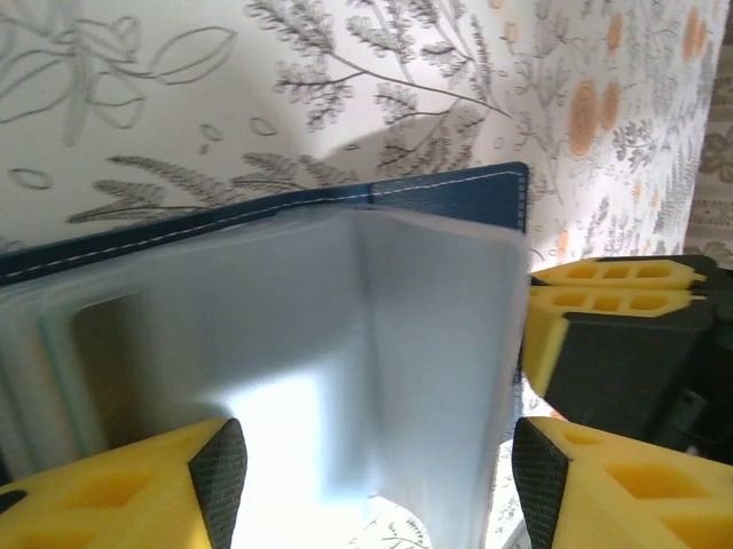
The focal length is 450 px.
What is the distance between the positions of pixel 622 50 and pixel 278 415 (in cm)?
28.1

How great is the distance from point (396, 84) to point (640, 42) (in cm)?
23.6

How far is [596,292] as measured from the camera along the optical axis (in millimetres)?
155

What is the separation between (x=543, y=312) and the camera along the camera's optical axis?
152mm

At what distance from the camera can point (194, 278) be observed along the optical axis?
0.305 ft

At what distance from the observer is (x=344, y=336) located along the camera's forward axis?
0.417ft

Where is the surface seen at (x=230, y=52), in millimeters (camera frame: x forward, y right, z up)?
(97, -30, 49)

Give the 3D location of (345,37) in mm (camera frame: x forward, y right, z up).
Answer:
(118, -7, 63)

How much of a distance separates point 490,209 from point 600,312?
62 mm

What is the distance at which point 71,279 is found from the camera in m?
0.078

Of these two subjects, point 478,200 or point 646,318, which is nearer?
point 646,318

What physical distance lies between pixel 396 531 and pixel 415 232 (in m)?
0.136

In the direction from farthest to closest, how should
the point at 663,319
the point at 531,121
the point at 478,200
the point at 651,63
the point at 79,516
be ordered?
the point at 651,63, the point at 531,121, the point at 478,200, the point at 663,319, the point at 79,516

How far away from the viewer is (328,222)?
0.116 metres

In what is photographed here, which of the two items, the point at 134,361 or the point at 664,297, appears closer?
the point at 134,361

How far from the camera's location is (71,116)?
7.9 cm

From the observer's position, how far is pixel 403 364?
13.2 centimetres
